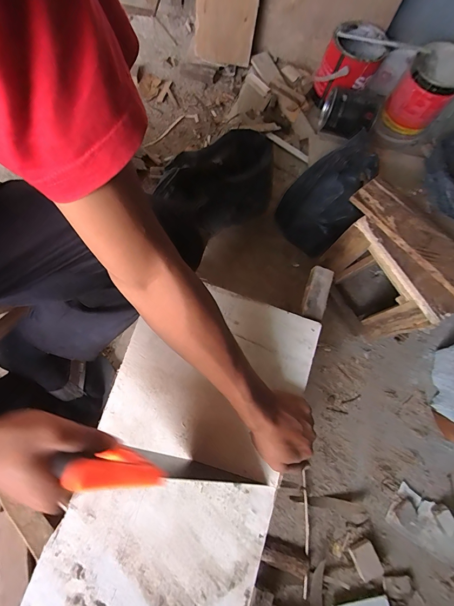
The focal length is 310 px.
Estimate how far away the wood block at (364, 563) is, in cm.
57.7
